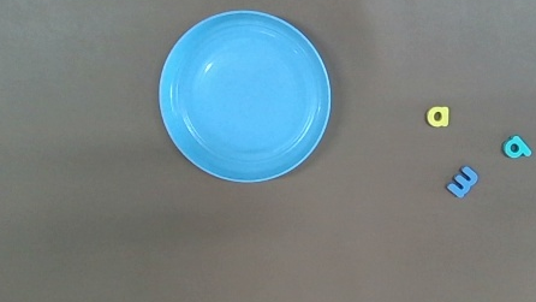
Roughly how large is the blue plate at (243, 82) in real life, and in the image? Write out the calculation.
True size: about 19.7 cm
Opposite edges: (245, 11), (245, 181)
Size in pixels = 181 - 11 = 170 px
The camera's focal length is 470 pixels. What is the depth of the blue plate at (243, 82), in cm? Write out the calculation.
Distance = focal length * true size / size in pixels = 470 * 19.7 / 170 = 54.5 cm
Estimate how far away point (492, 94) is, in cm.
56.2
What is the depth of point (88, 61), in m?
0.553
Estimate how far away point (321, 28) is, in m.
0.548
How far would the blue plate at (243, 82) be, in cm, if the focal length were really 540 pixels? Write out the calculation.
Distance = focal length * true size / size in pixels = 540 * 19.7 / 170 = 62.6 cm
